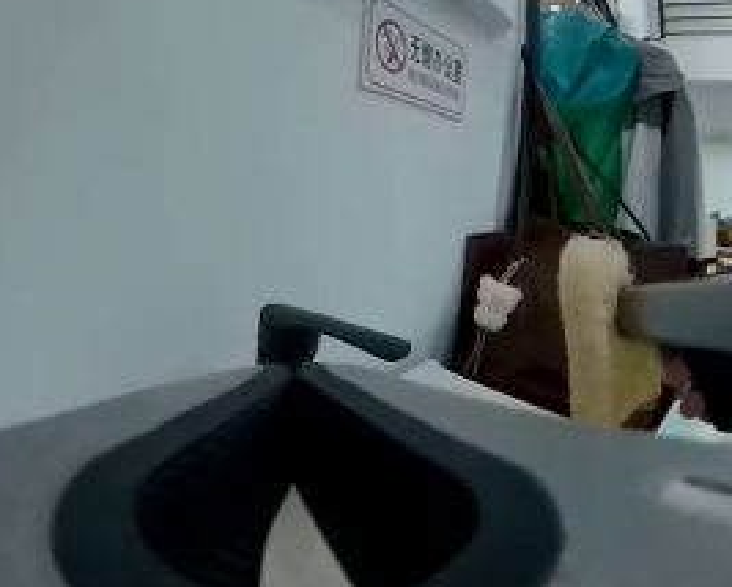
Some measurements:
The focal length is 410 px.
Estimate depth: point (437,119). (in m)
I'd say 0.539 m.
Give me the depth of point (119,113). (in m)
That's 0.229 m.
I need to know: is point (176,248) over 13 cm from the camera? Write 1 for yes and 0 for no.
1
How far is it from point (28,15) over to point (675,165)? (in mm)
They're about 990 mm apart.
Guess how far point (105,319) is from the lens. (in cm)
Around 27.0 cm.
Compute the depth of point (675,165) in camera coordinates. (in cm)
71.3 cm from the camera.
